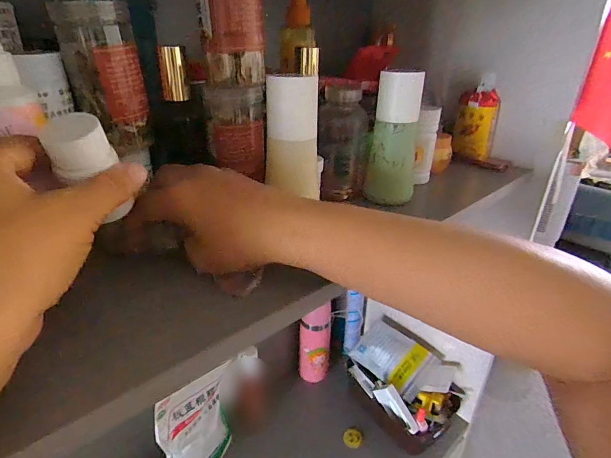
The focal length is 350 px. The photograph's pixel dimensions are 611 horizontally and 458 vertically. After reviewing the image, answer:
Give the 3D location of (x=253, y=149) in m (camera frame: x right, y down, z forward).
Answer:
(-0.052, -0.080, 0.346)

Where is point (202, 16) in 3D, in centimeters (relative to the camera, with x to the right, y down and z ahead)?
(-8.7, -18.1, 29.0)

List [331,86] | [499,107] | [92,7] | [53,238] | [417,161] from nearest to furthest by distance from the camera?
1. [53,238]
2. [92,7]
3. [331,86]
4. [417,161]
5. [499,107]

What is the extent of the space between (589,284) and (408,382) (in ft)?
1.789

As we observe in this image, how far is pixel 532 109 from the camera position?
1.558 feet

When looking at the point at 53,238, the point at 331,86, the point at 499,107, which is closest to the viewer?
the point at 53,238

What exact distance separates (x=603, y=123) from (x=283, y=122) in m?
0.530

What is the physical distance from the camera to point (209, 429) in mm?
616

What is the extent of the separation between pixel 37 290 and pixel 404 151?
0.322 m

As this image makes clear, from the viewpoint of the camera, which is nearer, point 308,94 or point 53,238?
point 53,238

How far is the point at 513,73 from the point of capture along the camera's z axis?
18.96 inches

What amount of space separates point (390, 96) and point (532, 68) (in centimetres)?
24.6

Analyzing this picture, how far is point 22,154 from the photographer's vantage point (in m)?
0.179

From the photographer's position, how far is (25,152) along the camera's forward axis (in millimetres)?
180

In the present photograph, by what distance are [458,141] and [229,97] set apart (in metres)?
0.379

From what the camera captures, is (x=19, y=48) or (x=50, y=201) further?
(x=19, y=48)

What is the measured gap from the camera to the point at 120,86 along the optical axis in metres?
0.290

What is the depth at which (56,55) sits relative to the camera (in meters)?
0.274

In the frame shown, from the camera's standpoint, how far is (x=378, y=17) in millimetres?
586

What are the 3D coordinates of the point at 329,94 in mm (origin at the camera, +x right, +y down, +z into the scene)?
(25, -140, 361)

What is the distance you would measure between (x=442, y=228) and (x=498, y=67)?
383 millimetres

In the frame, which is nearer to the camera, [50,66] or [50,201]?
[50,201]

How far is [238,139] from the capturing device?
33.9cm
